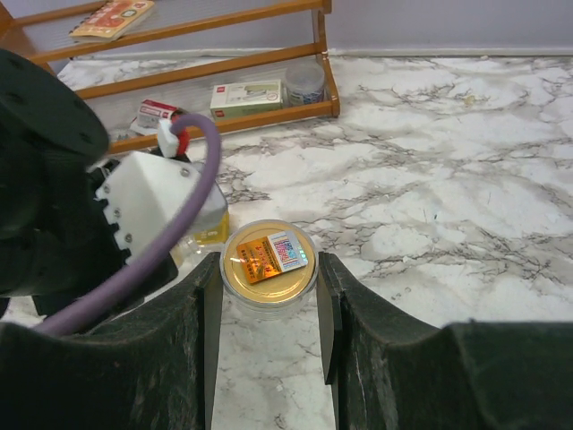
- measured depth of the round gold-topped cap at pixel (283,287): 13.2 cm
- true width of the round gold-topped cap at pixel (283,287): 3.6 cm
